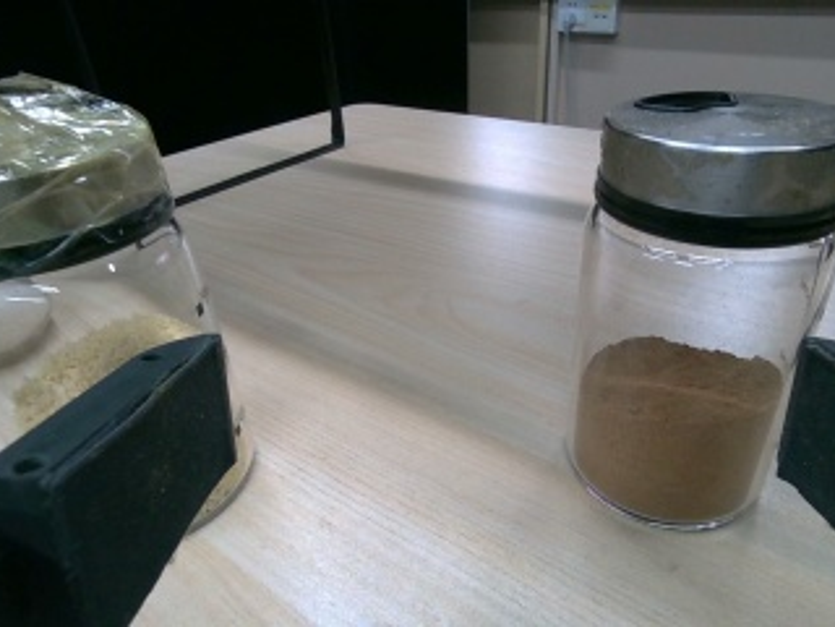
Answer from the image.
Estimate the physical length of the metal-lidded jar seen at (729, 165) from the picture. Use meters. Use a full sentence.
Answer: The estimate for the length of the metal-lidded jar seen at (729, 165) is 0.114 meters.
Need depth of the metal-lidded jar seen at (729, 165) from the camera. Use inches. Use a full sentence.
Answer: Seen from the camera, the metal-lidded jar seen at (729, 165) lies at a depth of 4.3 inches.
